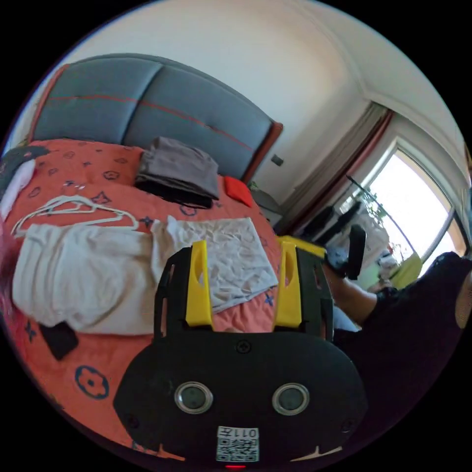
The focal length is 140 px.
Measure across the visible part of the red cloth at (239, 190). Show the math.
True size ~ 19.7 cm
Opposite edges: (224, 183), (252, 197)
Size in the image = sqrt((252 - 224)**2 + (197 - 183)**2) = 31 px
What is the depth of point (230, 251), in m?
0.38
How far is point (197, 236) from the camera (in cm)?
35.4
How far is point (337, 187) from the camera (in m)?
1.17
